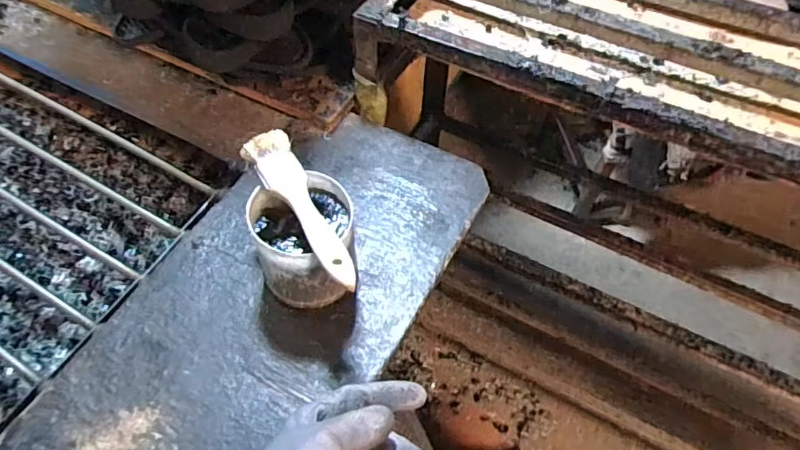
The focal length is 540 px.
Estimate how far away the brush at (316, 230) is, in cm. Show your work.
Opposite edges: (248, 140), (356, 286)
True size across the line of sight ≈ 14.6 cm
Apparent size = √((356 - 248)² + (286 - 140)²) = 182 px
Distance = focal length × true size / apparent size = 540 × 14.6 / 182 = 43.3 cm
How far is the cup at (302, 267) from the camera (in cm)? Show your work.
Opposite edges: (306, 171), (305, 309)
True size across the line of sight ≈ 12.4 cm
Apparent size = √((306 - 305)² + (309 - 171)²) = 138 px
Distance = focal length × true size / apparent size = 540 × 12.4 / 138 = 48.5 cm
